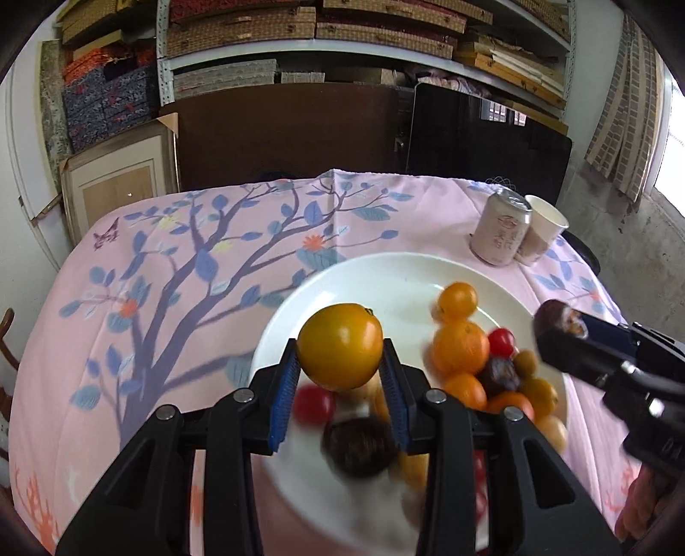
For my lab report, what is the width of the yellow-orange tomato seen at (339, 345), in cm? Number only.
3.5
Camera-to-white plate seen at (385, 278) range, in cm? Number only.
24.4
What's the spatial distance between the yellow-orange tomato seen at (339, 345) and the white plate seen at (385, 278), in cm? Number only.
15.6
